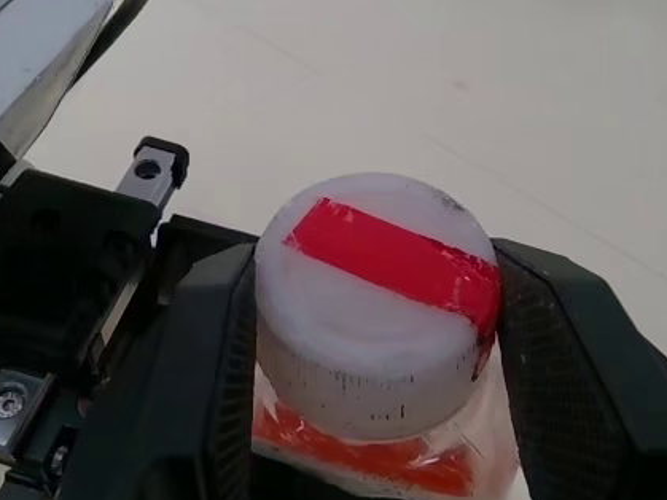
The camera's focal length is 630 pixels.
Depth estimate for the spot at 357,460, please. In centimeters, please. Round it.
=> The spot at 357,460 sits about 11 cm away.
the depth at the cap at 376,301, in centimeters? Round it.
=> Close to 9 cm.
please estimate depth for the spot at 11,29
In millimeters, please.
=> The camera is 80 mm from the spot at 11,29.
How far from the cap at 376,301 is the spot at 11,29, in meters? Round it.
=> That's roughly 0.06 m.
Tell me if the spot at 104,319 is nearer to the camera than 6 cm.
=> no
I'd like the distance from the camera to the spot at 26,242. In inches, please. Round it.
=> 5 in from the camera.
